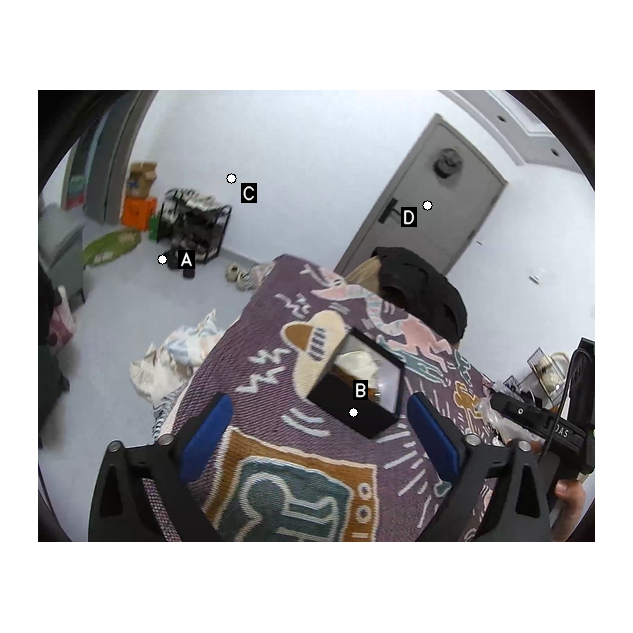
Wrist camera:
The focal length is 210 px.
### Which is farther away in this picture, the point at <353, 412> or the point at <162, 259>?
Ranking the point at <353, 412> and the point at <162, 259> by depth, the farther comes out as the point at <162, 259>.

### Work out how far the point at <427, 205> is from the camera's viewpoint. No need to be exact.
The camera sees the point at <427, 205> at a depth of 1.3 m.

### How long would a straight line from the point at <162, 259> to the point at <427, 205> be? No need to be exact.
The actual distance between the point at <162, 259> and the point at <427, 205> is close to 2.1 m.

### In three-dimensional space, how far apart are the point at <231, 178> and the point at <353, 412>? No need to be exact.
The vector from the point at <231, 178> to the point at <353, 412> has a length of 1.8 m.

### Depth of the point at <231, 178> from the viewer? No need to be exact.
The point at <231, 178> appears at a camera distance of 1.3 m.

